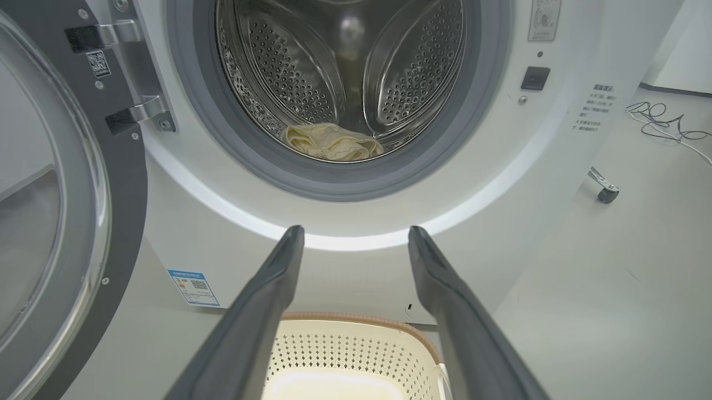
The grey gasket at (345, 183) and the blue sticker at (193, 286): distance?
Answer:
14.5 inches
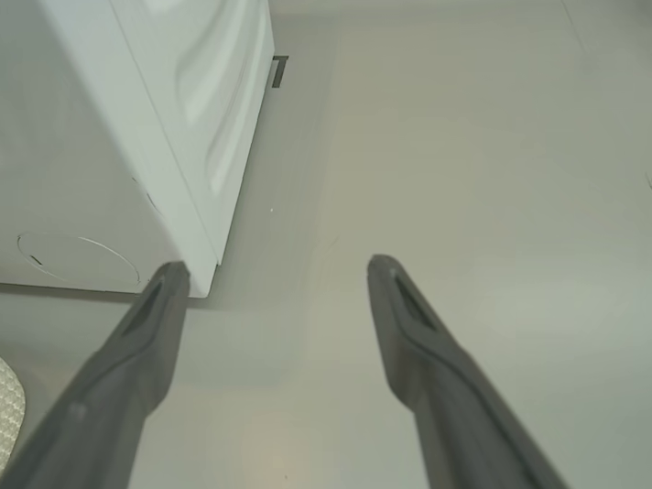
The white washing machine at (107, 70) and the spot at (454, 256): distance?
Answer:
14.7 inches
